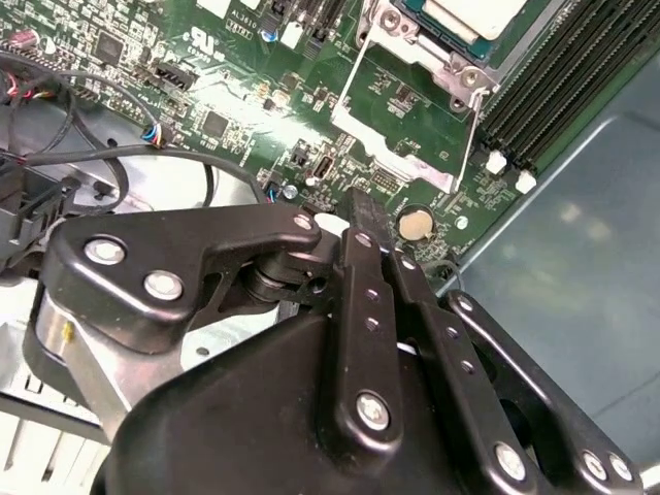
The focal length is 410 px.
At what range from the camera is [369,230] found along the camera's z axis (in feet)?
0.452

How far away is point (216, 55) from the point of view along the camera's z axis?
19.4 cm

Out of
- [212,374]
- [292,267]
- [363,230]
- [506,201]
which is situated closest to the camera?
[212,374]

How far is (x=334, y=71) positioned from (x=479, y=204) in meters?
0.109

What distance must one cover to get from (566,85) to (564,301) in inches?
4.08

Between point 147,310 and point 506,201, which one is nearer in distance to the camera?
point 147,310

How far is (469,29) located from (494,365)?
0.481 ft

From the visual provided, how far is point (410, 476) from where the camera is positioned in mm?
63

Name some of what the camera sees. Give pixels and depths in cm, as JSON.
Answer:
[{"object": "cpu", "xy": [469, 15], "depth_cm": 17.5}]

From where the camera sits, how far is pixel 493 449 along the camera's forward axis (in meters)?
0.066

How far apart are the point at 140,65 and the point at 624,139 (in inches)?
9.07

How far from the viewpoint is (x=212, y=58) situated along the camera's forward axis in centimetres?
19.5

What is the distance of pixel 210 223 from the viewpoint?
3.69 inches

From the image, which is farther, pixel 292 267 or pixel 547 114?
pixel 547 114

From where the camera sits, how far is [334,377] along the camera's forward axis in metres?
0.067

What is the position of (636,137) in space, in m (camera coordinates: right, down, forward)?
(0.137, -0.048, 0.179)

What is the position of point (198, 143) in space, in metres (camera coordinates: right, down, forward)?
(-0.069, -0.054, 0.219)

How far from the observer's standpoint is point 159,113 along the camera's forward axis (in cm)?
21.0
